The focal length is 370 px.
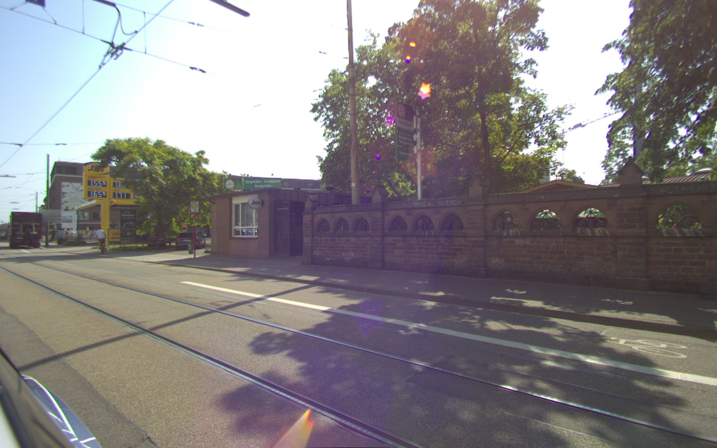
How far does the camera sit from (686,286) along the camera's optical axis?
7511 millimetres

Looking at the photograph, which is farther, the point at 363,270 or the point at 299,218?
the point at 299,218

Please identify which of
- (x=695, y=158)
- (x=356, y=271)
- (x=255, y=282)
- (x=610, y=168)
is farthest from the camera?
(x=610, y=168)

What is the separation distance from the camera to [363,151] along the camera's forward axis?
96.3ft

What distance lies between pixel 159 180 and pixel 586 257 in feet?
90.6

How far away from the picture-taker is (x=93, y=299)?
8485mm

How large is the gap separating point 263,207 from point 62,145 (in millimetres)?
9885

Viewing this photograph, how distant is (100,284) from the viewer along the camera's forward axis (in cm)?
1102

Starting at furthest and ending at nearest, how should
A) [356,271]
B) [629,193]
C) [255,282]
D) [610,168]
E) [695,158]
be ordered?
[610,168], [695,158], [356,271], [255,282], [629,193]

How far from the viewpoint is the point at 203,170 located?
33433 millimetres

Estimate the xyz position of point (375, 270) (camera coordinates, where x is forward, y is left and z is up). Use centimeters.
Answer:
(1249, -77, -156)

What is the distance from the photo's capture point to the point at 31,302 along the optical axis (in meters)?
8.15

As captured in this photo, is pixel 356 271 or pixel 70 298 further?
pixel 356 271

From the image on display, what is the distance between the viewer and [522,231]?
970 cm

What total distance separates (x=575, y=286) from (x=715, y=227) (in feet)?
8.89

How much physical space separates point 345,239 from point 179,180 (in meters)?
25.7

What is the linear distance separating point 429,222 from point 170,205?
76.1 ft

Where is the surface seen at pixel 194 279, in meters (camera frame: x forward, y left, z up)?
(12.27, 5.22, -1.81)

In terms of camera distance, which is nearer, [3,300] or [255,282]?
[3,300]

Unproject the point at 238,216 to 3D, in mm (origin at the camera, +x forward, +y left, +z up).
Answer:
(21331, 6562, 350)

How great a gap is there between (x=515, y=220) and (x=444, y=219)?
229 cm

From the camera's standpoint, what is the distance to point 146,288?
10.1 meters

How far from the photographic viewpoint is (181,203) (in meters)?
29.4
